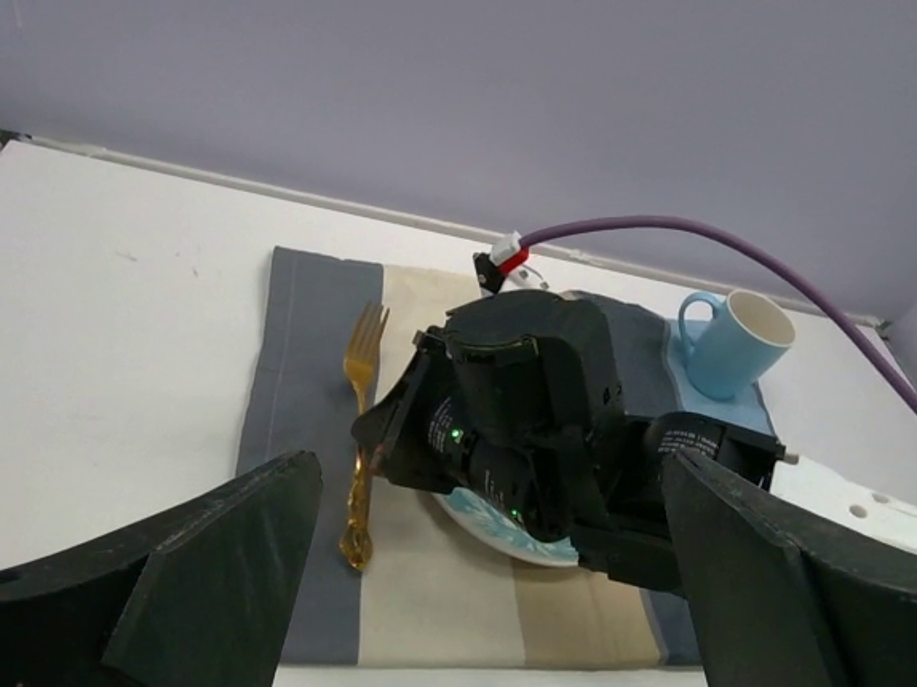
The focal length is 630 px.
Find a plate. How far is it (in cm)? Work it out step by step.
Pixel: (484, 523)
Edges: (435, 496), (574, 565)
Span in pixels = √((574 − 435)² + (565 − 496)²) = 155 px
Physical span ≈ 11.8 cm
Depth = focal length × physical span ÷ span in pixels = 630 × 11.8 ÷ 155 = 48.0 cm
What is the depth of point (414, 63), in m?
0.608
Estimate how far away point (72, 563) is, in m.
0.082
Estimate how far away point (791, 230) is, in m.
0.827
